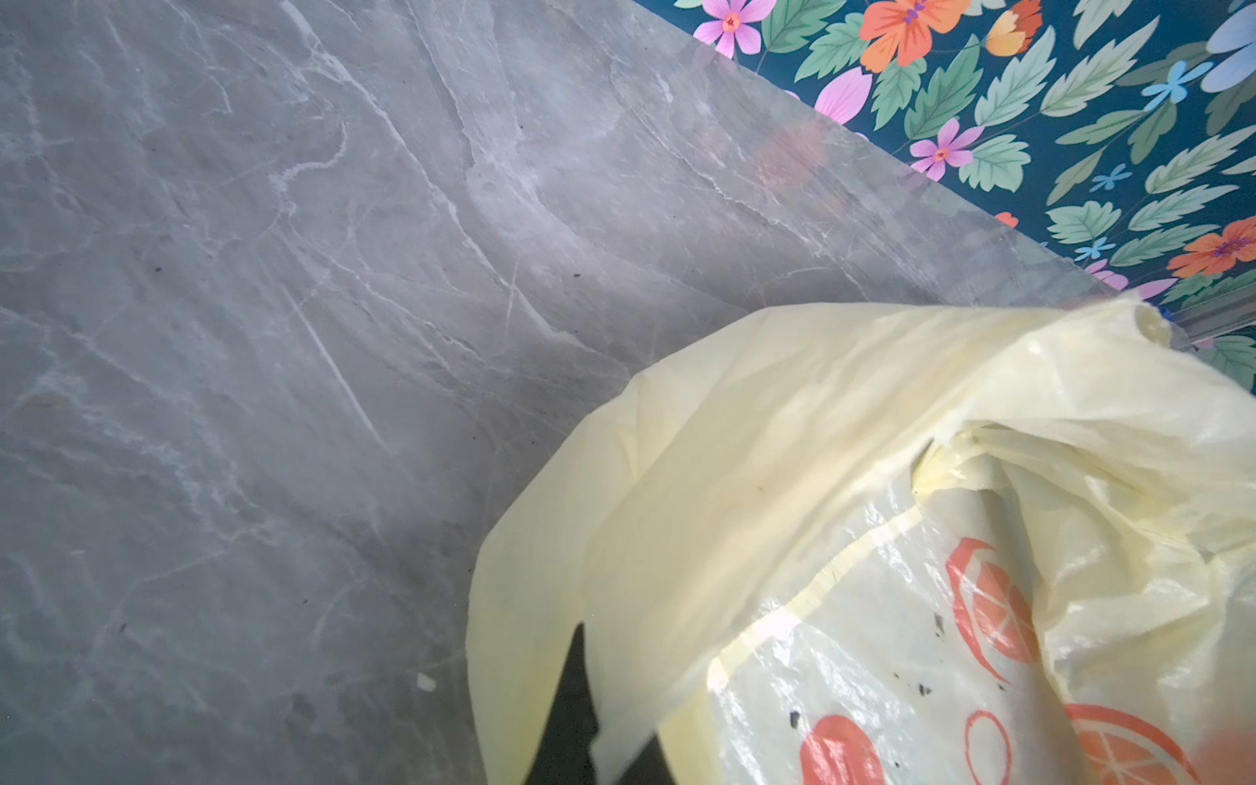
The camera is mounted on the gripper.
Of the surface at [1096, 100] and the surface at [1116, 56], the surface at [1096, 100] is lower.
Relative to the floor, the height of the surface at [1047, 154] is 0.047 metres.
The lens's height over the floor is 0.156 metres.
